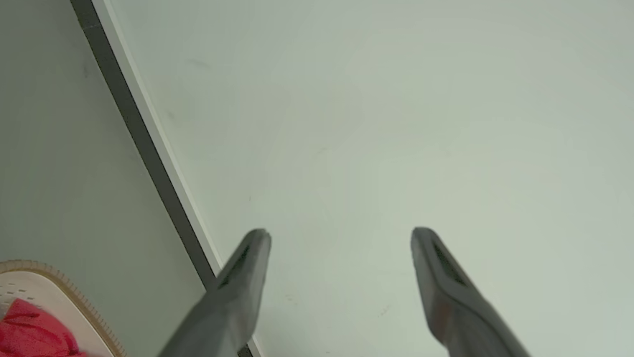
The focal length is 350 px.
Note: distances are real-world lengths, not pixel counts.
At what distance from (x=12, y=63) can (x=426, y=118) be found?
25.79 inches

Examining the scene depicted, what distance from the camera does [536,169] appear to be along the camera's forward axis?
646 mm

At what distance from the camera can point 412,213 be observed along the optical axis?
71.5cm

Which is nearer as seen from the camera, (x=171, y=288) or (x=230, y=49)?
(x=230, y=49)

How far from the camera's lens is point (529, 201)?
670 mm

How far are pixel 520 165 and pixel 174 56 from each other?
0.674m

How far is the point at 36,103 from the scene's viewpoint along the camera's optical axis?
54.5cm

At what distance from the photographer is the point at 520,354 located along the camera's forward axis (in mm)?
60

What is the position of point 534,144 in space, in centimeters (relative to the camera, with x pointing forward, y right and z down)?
(63.0, 40.3, -6.4)

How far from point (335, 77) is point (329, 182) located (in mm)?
202

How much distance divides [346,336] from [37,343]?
0.670 meters

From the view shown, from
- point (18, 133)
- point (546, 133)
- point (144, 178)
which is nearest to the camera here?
point (18, 133)

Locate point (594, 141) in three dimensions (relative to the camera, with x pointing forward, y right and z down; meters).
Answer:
(0.612, 0.508, -0.069)

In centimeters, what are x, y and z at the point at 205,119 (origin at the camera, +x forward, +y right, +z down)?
(69.9, -21.5, -11.3)

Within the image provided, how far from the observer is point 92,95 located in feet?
2.149

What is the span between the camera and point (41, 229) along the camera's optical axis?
511 mm

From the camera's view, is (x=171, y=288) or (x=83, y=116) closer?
(x=83, y=116)

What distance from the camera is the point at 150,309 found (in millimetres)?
685

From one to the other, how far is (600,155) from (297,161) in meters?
0.572

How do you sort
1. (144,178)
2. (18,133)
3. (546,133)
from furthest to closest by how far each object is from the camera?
1. (144,178)
2. (546,133)
3. (18,133)

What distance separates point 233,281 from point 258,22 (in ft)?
2.016

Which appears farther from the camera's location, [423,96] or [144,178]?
[144,178]

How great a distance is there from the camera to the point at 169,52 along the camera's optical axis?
2.168ft
